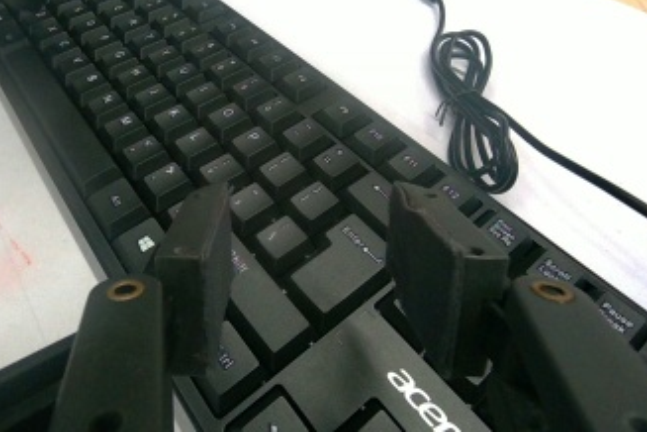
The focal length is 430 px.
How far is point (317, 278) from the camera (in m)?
0.137
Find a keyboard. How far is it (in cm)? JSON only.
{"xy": [167, 100], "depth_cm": 19.3}
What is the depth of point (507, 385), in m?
0.068
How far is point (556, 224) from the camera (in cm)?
17.6
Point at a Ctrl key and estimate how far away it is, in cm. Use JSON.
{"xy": [234, 377], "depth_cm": 12.0}
